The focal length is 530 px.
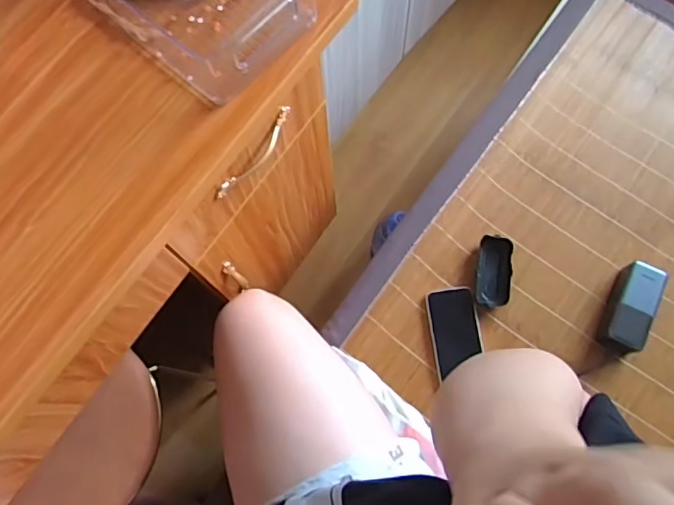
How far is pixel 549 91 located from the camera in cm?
90.1

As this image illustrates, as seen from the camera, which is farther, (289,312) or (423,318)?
(423,318)

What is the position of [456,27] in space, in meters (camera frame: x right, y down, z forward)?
(0.343, -0.647, 1.498)

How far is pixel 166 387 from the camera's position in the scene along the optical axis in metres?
1.127

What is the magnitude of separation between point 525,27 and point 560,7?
42.9 centimetres

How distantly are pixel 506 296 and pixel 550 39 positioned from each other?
1.536ft

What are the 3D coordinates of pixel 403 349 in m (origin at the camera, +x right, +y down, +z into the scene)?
(0.102, 0.146, 0.795)

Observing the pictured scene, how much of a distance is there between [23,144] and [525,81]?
0.756 meters

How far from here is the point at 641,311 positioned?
754 millimetres

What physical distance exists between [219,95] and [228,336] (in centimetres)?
31.1

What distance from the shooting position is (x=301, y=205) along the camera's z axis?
90.0cm

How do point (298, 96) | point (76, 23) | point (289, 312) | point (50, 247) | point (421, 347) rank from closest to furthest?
point (50, 247), point (76, 23), point (298, 96), point (289, 312), point (421, 347)

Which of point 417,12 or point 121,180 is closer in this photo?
point 121,180

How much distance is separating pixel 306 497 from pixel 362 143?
95.2cm

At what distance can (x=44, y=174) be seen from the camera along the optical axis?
0.517 meters

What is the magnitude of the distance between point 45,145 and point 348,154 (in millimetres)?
865

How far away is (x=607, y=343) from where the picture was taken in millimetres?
785

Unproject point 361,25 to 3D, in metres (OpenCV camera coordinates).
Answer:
(0.049, -0.442, 1.026)

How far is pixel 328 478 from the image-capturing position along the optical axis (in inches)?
23.54

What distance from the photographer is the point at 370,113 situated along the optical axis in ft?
4.365

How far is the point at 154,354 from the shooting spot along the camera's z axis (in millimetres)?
1237

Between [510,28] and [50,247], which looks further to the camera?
[510,28]

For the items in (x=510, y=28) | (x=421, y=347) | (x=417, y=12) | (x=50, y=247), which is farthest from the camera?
(x=510, y=28)
